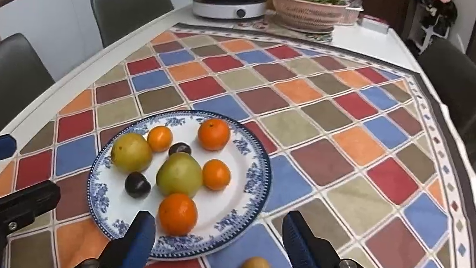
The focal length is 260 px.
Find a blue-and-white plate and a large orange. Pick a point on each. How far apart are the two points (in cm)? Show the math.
Blue-and-white plate: at (227, 212), depth ≈ 25.7 cm
Large orange: at (177, 212), depth ≈ 22.5 cm
Gap in the image plane ≈ 4.7 cm
Depth gap = 25.7 - 22.5 = 3.2 cm
Distance = sqrt(gap in the image plane^2 + depth gap^2) = sqrt(4.7^2 + 3.2^2) = 5.7 cm
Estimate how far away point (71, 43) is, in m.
0.971
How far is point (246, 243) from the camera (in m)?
0.238
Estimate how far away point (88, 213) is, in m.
0.262
